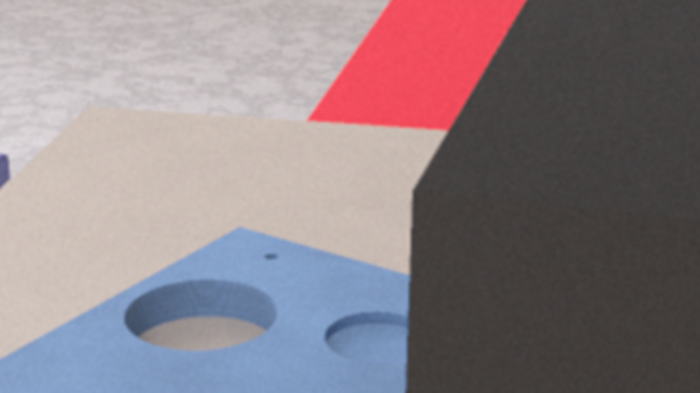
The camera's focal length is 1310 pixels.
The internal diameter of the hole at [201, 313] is 4.8 cm.
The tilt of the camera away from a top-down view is 67 deg.
